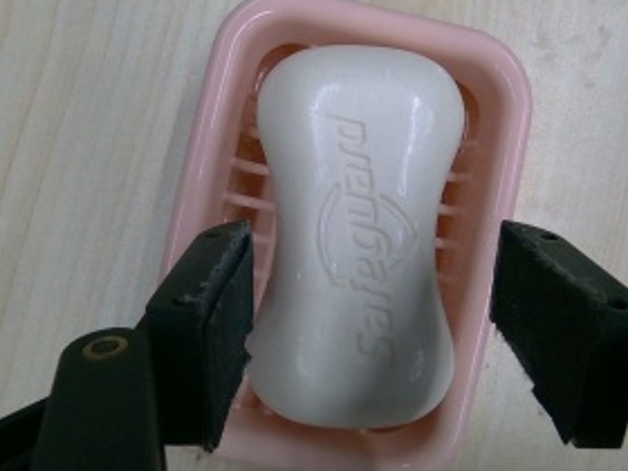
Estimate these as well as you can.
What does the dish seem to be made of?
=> Plastic
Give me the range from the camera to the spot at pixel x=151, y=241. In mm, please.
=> The depth of the spot at pixel x=151, y=241 is 155 mm.
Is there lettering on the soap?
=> Yes, there is lettering pressed into the soap.
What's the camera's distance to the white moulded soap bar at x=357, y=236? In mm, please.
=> Relative to the camera, the white moulded soap bar at x=357, y=236 sits at a depth of 108 mm.
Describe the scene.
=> A white bar of soap embossed with the word Safeguard rests in a pink slatted soap dish. The dish sits on a pale surface with a wood-grain look. Black gripper fingers come in from the left and right sides.
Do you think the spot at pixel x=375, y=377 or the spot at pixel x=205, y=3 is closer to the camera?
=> The spot at pixel x=375, y=377 and the spot at pixel x=205, y=3 differ in depth, and the closer of them is the spot at pixel x=375, y=377.
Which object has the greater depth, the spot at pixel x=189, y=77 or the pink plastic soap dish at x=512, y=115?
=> Seen from the camera, of the spot at pixel x=189, y=77 and the pink plastic soap dish at x=512, y=115 the further one is the spot at pixel x=189, y=77.
